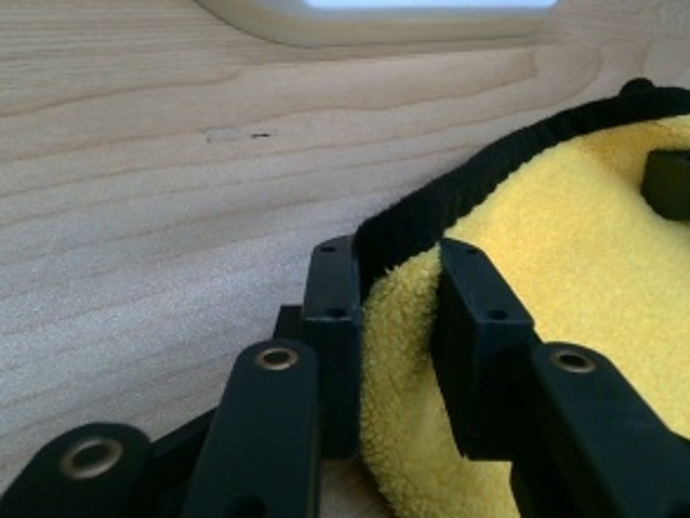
Estimate depth: the point at (215, 109). A rough figure will do. Tell me briefly. 0.13 m, roughly.
Estimate, in the real 3D scene, the distance from the point at (651, 168) to the point at (109, 217). A rough figure will do. Tell me briefly. Estimated: 0.16 m.
Check: the point at (651, 168) nearer than 0.11 m to camera? Reply YES or NO. NO.
Camera distance of the point at (613, 283)? A rough figure will do. Answer in a sentence. The camera is 0.13 m from the point at (613, 283).
Estimate how far from the lens the point at (387, 184) is. A rough figure will do. Tell me briefly. Approximately 0.14 m.
Find the distance between the point at (236, 260) and the camera. A rough figure will do. Tell me briefly. 0.11 m.
